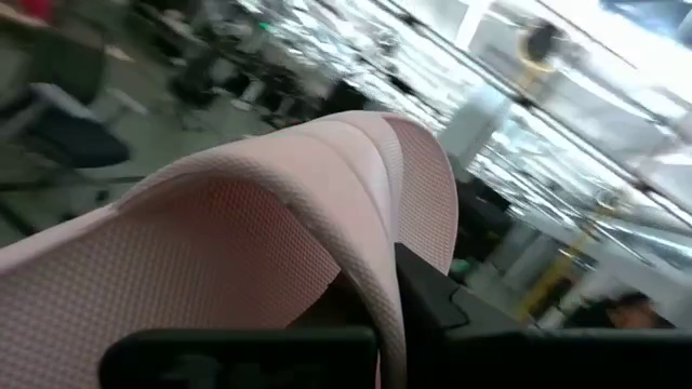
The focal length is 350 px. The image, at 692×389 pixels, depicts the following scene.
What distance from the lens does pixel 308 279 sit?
5.08 inches

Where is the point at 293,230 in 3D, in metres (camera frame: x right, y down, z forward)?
(-0.019, 0.012, 0.125)

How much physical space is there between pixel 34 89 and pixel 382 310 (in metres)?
2.238

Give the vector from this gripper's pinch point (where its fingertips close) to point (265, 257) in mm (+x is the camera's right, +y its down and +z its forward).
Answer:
(-40, 4, 16)

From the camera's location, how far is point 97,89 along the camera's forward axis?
2.043 meters

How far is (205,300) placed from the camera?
113 millimetres

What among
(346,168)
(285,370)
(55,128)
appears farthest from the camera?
(55,128)

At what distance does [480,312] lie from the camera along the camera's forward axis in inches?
2.46

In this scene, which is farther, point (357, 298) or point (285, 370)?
point (357, 298)

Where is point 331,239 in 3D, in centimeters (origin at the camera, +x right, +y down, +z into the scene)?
(-0.3, 0.9, 6.9)

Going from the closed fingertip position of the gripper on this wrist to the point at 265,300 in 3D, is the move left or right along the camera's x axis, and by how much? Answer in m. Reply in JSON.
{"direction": "left", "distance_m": 0.040}

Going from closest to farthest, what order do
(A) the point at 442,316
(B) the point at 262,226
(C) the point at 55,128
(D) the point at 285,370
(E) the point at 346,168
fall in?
(D) the point at 285,370 < (A) the point at 442,316 < (E) the point at 346,168 < (B) the point at 262,226 < (C) the point at 55,128

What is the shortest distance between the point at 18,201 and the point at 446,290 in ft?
8.368

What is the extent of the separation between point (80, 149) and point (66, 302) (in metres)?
2.114

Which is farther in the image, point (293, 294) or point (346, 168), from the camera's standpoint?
point (293, 294)

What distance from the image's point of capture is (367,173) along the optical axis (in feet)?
0.308

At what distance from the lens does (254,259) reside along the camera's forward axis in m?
0.124

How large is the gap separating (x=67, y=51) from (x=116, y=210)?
7.796 feet

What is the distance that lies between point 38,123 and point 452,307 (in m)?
2.255

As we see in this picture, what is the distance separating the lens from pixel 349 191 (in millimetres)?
82

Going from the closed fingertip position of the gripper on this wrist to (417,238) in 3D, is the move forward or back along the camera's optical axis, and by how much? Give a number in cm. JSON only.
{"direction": "forward", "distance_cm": 4.5}

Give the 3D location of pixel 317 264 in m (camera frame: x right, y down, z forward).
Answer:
(-0.011, 0.025, 0.129)

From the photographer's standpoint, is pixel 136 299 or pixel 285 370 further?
pixel 136 299

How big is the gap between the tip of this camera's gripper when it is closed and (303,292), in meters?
0.038

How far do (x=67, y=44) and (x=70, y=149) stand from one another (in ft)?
1.963

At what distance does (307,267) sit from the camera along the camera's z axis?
0.422 feet

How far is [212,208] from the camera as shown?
11.0cm
